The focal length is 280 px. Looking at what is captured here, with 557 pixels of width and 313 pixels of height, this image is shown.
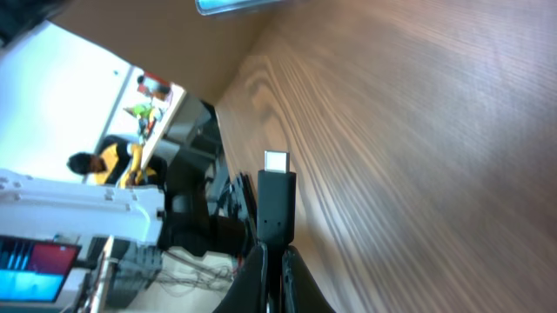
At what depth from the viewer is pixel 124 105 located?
2.20 m

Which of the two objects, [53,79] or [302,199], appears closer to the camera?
[302,199]

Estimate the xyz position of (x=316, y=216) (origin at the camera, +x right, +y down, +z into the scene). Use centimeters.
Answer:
(5.5, 8.2, 38.3)

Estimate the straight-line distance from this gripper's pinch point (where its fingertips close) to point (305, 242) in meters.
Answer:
0.30

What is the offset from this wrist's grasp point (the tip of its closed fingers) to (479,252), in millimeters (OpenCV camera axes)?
(164, 43, 130)

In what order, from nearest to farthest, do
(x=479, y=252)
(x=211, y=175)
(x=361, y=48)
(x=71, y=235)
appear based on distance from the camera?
(x=479, y=252) < (x=71, y=235) < (x=361, y=48) < (x=211, y=175)

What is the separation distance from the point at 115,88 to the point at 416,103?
7.700 feet

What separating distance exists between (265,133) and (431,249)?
0.38 m

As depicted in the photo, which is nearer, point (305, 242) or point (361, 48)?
point (305, 242)

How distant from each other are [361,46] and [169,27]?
53.5 centimetres

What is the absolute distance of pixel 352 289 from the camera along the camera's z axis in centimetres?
30.3

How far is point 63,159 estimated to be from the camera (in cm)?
229.5

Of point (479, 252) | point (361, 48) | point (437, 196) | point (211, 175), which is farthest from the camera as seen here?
point (211, 175)

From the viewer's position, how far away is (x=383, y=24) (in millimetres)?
403

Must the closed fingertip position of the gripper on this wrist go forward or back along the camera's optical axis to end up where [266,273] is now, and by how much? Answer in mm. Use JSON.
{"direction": "back", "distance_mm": 19}

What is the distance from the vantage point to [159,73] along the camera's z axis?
0.79 m

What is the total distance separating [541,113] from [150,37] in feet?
2.60

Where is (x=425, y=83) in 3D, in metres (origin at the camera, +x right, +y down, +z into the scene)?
(0.169, -0.082, 0.317)

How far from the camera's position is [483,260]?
0.726 ft

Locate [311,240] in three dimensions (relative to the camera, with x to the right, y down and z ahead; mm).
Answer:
(47, 113, 376)

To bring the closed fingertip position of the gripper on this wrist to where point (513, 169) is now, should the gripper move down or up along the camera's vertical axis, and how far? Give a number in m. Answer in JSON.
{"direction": "up", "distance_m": 0.024}

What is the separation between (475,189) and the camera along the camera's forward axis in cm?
24.2

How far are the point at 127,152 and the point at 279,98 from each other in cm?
204.8

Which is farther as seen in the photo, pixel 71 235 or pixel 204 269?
pixel 204 269

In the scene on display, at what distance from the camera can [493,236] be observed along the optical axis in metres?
0.22

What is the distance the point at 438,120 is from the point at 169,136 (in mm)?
2251

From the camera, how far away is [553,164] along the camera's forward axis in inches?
8.16
